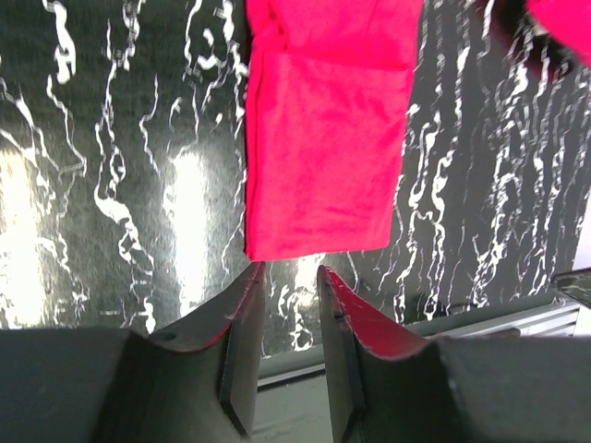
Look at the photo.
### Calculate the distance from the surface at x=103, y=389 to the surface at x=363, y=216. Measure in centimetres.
38.6 centimetres

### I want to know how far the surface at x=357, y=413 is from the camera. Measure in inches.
2.4 inches

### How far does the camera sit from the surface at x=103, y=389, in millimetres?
30 millimetres

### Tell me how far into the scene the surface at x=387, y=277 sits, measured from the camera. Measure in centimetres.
47.0 centimetres

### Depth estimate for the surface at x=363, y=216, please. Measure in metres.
0.404 metres

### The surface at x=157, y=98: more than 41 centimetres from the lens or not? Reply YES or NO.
NO

